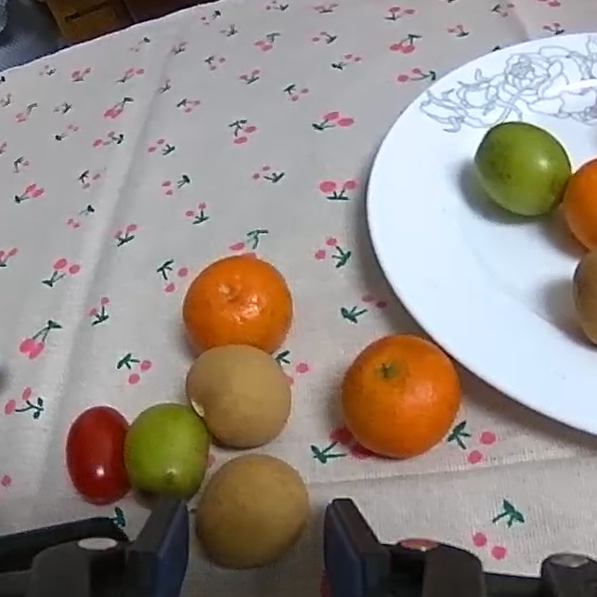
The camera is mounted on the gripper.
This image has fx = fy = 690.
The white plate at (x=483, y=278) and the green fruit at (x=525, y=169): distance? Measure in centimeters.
3.7 cm

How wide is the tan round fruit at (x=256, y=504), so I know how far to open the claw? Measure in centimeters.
2.6 cm

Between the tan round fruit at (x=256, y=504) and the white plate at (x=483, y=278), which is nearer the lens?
the tan round fruit

